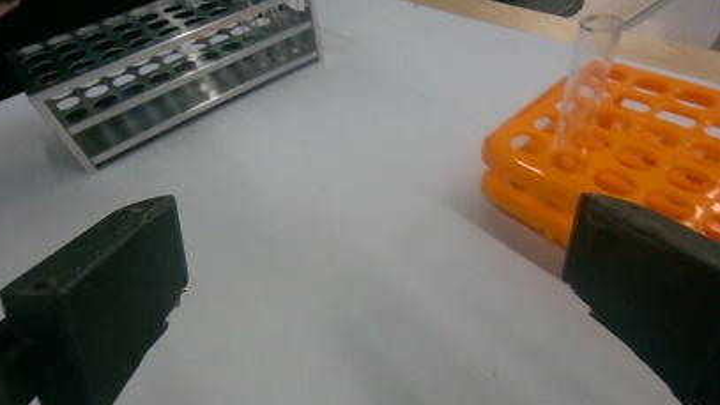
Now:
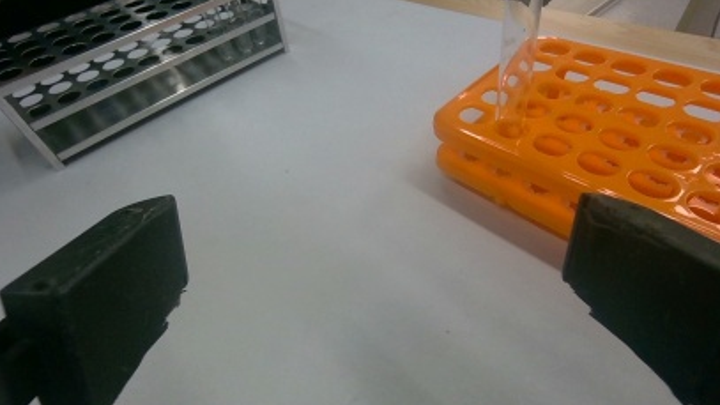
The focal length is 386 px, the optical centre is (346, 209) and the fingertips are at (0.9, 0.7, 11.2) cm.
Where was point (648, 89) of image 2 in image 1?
[718, 123]
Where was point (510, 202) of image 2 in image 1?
[561, 237]
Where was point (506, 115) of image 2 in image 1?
[563, 145]
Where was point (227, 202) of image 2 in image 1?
[258, 216]
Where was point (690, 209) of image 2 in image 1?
out of view
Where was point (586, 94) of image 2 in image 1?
[650, 127]
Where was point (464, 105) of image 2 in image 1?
[516, 131]
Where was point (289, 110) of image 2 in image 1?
[323, 123]
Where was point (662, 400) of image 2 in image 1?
out of view
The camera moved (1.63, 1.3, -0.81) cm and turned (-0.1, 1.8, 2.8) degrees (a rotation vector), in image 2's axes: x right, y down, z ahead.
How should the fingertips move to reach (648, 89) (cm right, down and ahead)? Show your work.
Match in image 1: (718, 123)
Lens distortion: small
With the camera's turn undone = (718, 123) rotated by (0.1, -1.8, -2.8) degrees = (691, 108)
Disparity in x = 691 - 648 = 43 px
Pixels from centre = 691 - 346 = 345 px
Depth = (focal length * move right - pixels from centre * move ahead) / disparity = (386 * 1.63 - 345 * (-0.81)) / 43 = (629.18 - (-279.45)) / 43 = 908.63 / 43 = 21.1 cm
Right of the camera ≈ 16.7 cm
Down from the camera ≈ -6.7 cm
Offset = (right, down, depth) - fingertips = (16.7, -6.7, 21.1) - (0.9, 0.7, 11.2) = (15.8, -7.4, 9.9) cm
Between the fingers? no
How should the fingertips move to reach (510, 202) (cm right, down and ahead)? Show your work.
Match in image 1: (561, 237)
Lens distortion: small
With the camera's turn undone = (561, 237) rotated by (0.1, -1.8, -2.8) degrees = (546, 226)
Disparity in x = 546 - 510 = 36 px
Pixels from centre = 546 - 346 = 200 px
Depth = (focal length * move right - pixels from centre * move ahead) / disparity = (386 * 1.63 - 200 * (-0.81)) / 36 = (629.18 - (-162)) / 36 = 791.18 / 36 = 22.0 cm
Right of the camera = (x - centre x) * depth / focal length = (510 - 346) * 22.0 / 386 = 9.3 cm
Down from the camera = (y - centre y) * depth / focal length = (202 - 209) * 22.0 / 386 = -0.4 cm
Offset = (right, down, depth) - fingertips = (9.3, -0.4, 22.0) - (0.9, 0.7, 11.2) = (8.4, -1.1, 10.8) cm
Between the fingers? no
